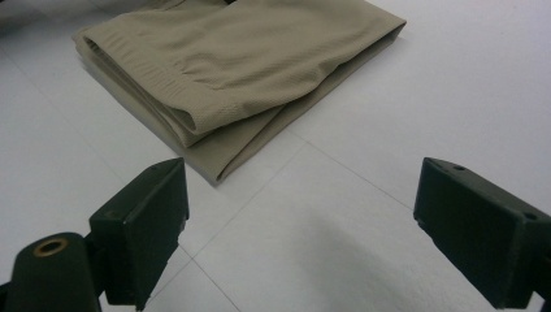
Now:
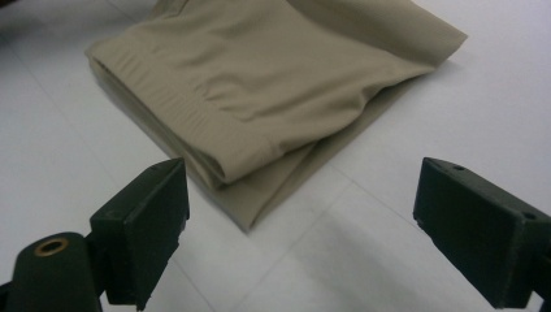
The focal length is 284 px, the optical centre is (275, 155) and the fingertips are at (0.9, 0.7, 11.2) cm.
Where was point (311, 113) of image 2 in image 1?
[274, 83]
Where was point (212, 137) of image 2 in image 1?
[187, 100]
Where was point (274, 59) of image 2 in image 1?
[245, 41]
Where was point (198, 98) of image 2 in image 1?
[176, 71]
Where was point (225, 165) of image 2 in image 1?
[195, 118]
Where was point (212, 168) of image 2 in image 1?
[186, 126]
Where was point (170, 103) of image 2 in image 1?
[152, 74]
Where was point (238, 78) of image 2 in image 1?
[212, 57]
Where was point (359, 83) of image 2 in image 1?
[316, 59]
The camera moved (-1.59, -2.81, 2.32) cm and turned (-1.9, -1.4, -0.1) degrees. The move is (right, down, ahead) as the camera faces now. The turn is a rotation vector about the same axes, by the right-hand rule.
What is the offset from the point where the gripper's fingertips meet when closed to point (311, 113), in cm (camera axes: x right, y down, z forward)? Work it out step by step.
Match in image 1: (274, 83)
Lens distortion: small
Corrected for the turn = (274, 83) rotated by (1.9, 1.4, 0.1) degrees = (281, 73)
Parallax in y = 73 − 113 = -40 px
Pixels from centre = 73 − 155 = -82 px
Depth = (focal length × move down − pixels from centre × move ahead) ÷ parallax = (284 × (-2.81) − (-82) × 2.32) ÷ (-40) = (-798.04 − (-190.24)) ÷ (-40) = -607.8 ÷ (-40) = 15.2 cm
Right of the camera = (x − centre x) × depth ÷ focal length = (311 − 275) × 15.2 ÷ 284 = 1.9 cm
Down from the camera = (y − centre y) × depth ÷ focal length = (113 − 155) × 15.2 ÷ 284 = -2.2 cm
Offset = (right, down, depth) − fingertips = (1.9, -2.2, 15.2) − (0.9, 0.7, 11.2) = (1.0, -2.9, 4.0) cm
If I closed now, would that point be between the fingertips? no
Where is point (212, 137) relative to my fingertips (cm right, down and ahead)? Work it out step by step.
Match in image 1: (187, 100)
Lens distortion: small
Corrected for the turn = (187, 100) rotated by (1.9, 1.4, 0.1) degrees = (194, 90)
Parallax in y = 90 − 137 = -47 px
Pixels from centre = 90 − 155 = -65 px
Depth = (focal length × move down − pixels from centre × move ahead) ÷ parallax = (284 × (-2.81) − (-65) × 2.32) ÷ (-47) = (-798.04 − (-150.8)) ÷ (-47) = -647.24 ÷ (-47) = 13.8 cm
Right of the camera = (x − centre x) × depth ÷ focal length = (212 − 275) × 13.8 ÷ 284 = -3.1 cm
Down from the camera = (y − centre y) × depth ÷ focal length = (137 − 155) × 13.8 ÷ 284 = -0.9 cm
Offset = (right, down, depth) − fingertips = (-3.1, -0.9, 13.8) − (0.9, 0.7, 11.2) = (-4.0, -1.6, 2.6) cm
If I closed now, would that point be between the fingertips? no
